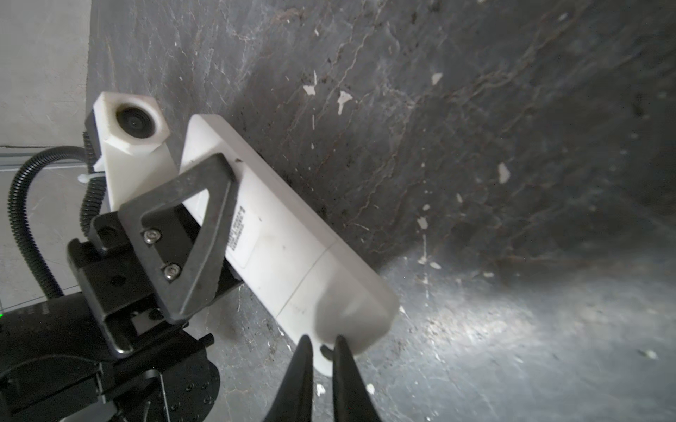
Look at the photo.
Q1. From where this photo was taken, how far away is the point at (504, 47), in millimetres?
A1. about 85 millimeters

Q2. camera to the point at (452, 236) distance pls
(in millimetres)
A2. about 108 millimeters

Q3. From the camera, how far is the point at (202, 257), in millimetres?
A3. about 113 millimeters

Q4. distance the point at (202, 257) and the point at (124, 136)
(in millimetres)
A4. about 100 millimeters

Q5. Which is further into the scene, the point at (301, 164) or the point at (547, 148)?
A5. the point at (301, 164)

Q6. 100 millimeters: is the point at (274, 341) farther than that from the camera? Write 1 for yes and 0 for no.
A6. 1

